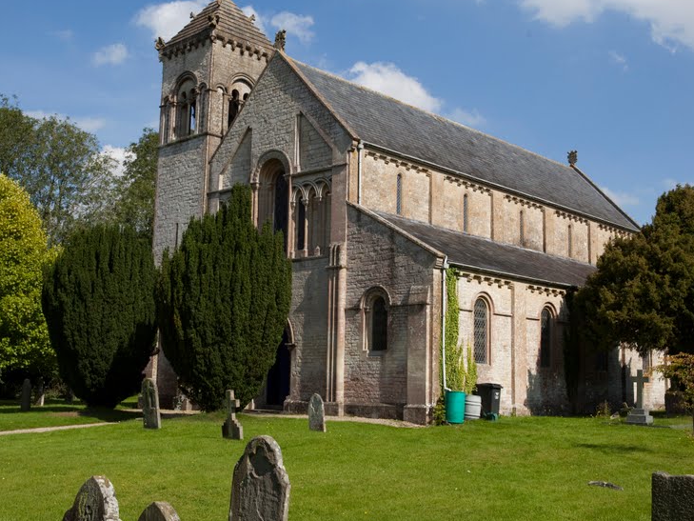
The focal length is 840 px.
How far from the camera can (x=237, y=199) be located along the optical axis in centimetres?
2655

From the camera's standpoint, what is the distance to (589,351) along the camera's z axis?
32.5 meters

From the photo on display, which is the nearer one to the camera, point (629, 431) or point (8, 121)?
point (629, 431)

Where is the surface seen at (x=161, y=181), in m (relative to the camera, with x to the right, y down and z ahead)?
(-8.29, -3.53, 37.36)

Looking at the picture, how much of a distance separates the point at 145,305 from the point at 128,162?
32484 millimetres

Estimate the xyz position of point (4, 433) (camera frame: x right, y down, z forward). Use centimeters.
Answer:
(-944, 477, 2321)

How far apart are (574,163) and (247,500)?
144 feet

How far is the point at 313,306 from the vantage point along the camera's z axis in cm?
2938

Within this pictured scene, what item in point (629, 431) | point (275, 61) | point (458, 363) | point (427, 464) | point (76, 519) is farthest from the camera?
point (275, 61)

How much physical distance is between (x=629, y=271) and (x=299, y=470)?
16967mm

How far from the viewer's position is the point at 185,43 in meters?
38.0

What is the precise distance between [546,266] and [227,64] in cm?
1660

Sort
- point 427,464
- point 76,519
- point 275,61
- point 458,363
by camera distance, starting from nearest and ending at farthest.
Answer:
point 76,519
point 427,464
point 458,363
point 275,61

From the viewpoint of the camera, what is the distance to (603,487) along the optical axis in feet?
48.3

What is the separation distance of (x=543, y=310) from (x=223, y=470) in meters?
18.0

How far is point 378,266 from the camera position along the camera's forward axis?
90.1ft

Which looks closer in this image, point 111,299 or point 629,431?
point 629,431

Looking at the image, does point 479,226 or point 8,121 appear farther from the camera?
point 8,121

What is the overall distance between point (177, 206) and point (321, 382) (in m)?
12.0

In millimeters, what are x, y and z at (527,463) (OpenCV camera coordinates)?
(3717, 4163, 17297)

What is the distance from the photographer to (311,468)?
643 inches

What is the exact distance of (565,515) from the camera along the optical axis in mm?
12224

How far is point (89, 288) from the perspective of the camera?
92.9ft
